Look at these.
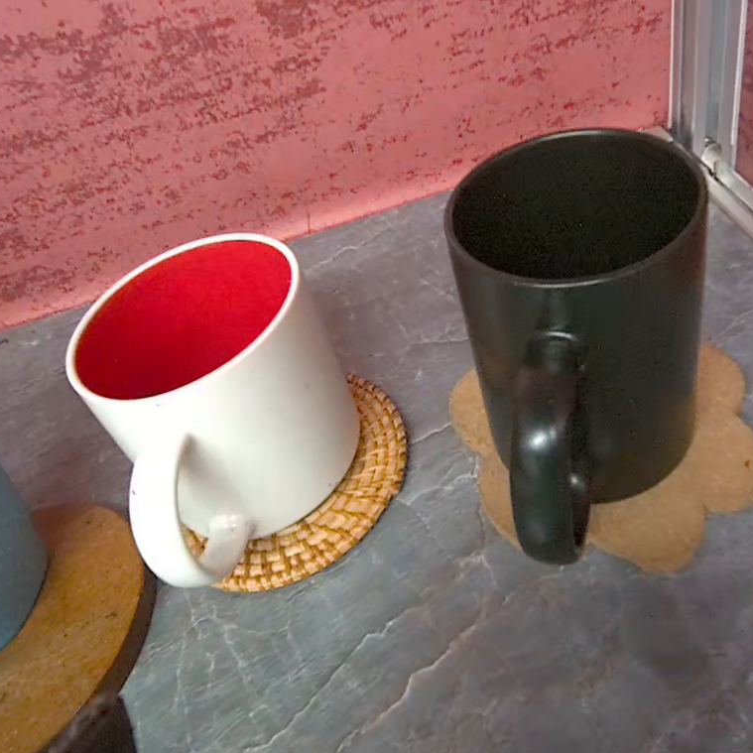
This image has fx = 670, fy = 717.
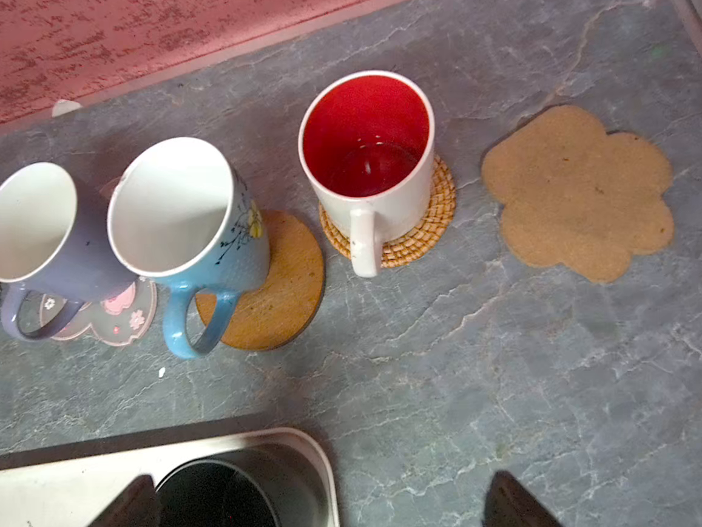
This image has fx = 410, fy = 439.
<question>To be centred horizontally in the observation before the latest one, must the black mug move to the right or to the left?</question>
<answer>left</answer>
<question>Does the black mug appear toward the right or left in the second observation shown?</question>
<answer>left</answer>
